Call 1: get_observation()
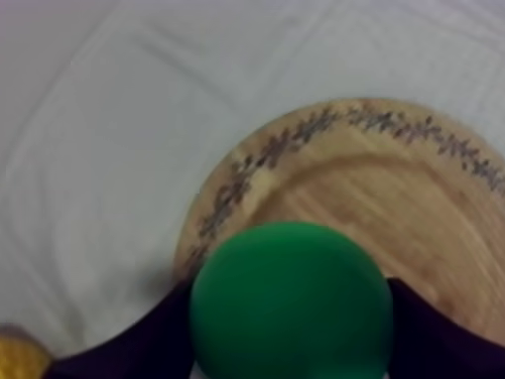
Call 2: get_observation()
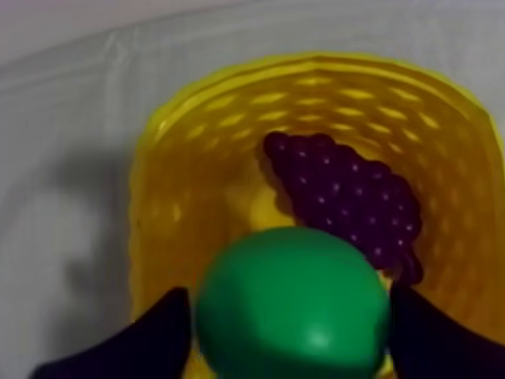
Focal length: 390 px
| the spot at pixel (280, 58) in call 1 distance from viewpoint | 0.340 meters |
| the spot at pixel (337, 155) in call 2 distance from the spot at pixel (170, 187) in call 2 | 0.113 meters |
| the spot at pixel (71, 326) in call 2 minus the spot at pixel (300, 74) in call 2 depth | 0.094 meters |
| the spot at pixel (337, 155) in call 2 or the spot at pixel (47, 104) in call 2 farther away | the spot at pixel (47, 104) in call 2 |
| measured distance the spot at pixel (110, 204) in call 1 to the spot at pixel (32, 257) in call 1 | 0.120 meters |
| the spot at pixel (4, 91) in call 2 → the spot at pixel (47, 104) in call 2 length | 0.074 meters |
